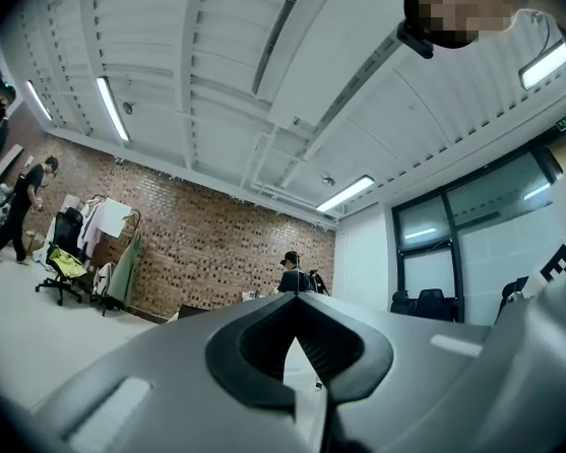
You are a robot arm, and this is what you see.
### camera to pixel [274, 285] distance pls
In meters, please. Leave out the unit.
2.595

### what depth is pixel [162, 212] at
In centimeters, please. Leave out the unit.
219.7

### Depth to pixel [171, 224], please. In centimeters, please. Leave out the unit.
221.1

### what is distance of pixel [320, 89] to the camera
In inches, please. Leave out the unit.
39.6

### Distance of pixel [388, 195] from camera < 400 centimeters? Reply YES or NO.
YES.

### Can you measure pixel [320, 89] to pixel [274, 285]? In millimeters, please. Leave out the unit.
2750

